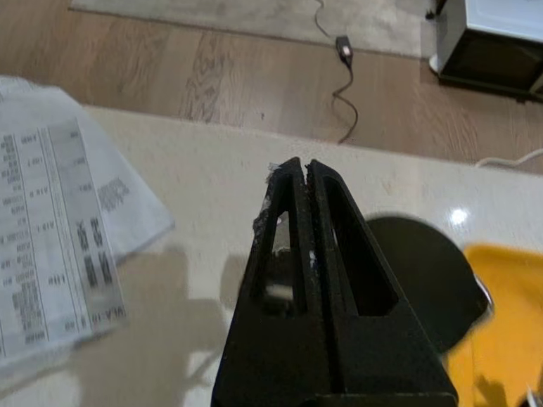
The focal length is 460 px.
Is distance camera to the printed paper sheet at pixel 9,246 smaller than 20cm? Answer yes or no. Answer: No
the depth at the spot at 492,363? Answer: 50.1cm
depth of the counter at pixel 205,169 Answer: 58.2cm
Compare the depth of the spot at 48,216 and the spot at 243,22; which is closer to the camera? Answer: The spot at 48,216
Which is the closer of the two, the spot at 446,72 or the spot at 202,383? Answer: The spot at 202,383
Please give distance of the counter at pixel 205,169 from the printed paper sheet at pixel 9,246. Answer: 24.2cm
